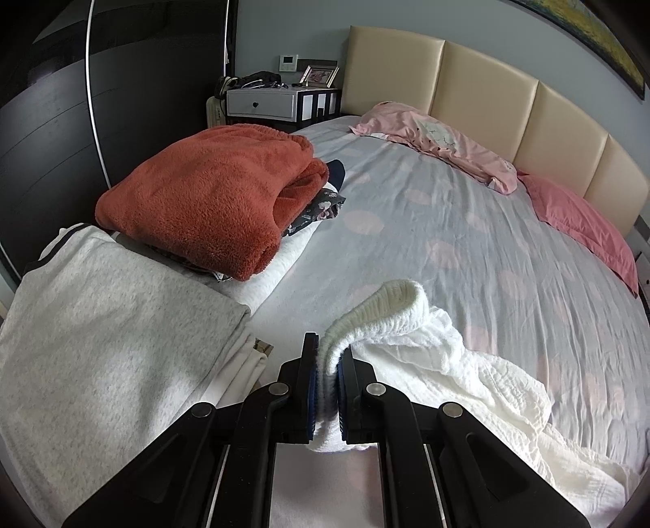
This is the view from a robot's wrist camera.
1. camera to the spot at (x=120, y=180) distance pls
Close to 0.916 m.
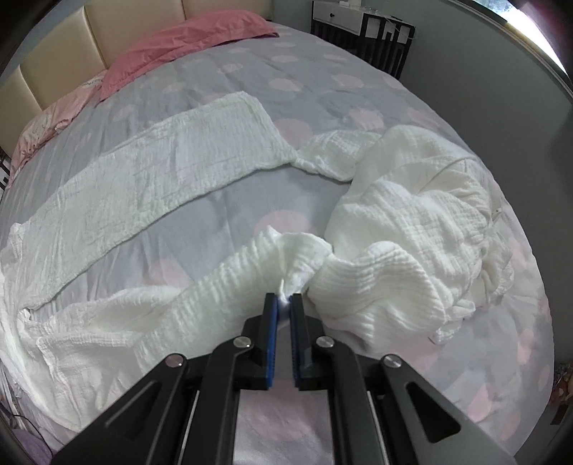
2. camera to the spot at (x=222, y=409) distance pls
Close to 0.044 m.
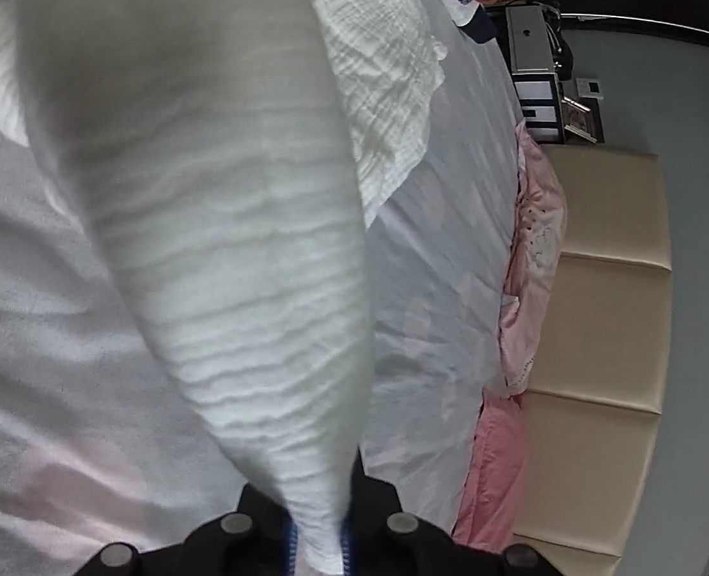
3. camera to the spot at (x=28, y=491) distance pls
Close to 0.098 m.
